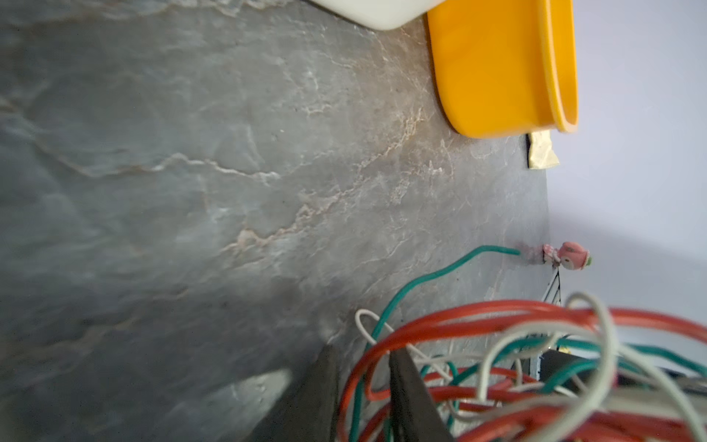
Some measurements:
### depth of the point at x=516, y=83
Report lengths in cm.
It's roughly 13.4 cm from the lens.

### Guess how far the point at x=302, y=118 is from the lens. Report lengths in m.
I'd say 0.097 m.

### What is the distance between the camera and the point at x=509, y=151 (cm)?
Its depth is about 30.2 cm.

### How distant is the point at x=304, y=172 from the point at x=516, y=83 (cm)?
Around 12.4 cm.

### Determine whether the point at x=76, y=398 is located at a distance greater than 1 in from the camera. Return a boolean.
True

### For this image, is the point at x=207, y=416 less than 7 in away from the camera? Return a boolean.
True

